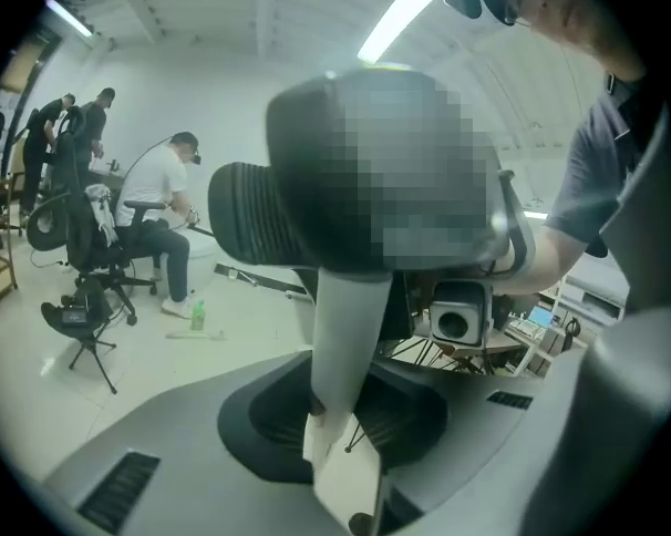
> Checking: how far is the surface at column 218, row 162 from the green bottle at column 197, row 313, in feet? A rough figure will do. Number only.
5
> How far does the green bottle at column 197, row 313 lie from the point of view of this shot, in feet? A rough figure will do. Number only.
3
> Depth to the surface at column 236, row 264, please. Use feet. A rough figure will do. Number only.
6
> Guess how far the surface at column 206, row 175 is from the lens. Use feet. A rough figure will do. Number only.
4
> Say the depth of the surface at column 200, row 148. Use feet. A rough figure will do. Number only.
4
> Depth to the surface at column 208, row 289, please. Use feet. A rough figure will do. Number only.
4
> How far from the camera would you say the surface at column 218, row 162 is, in feet? A rough figure will do. Number only.
4
> Is the surface at column 222, row 369 more than 5 ft from where the picture was taken? (yes/no)
no
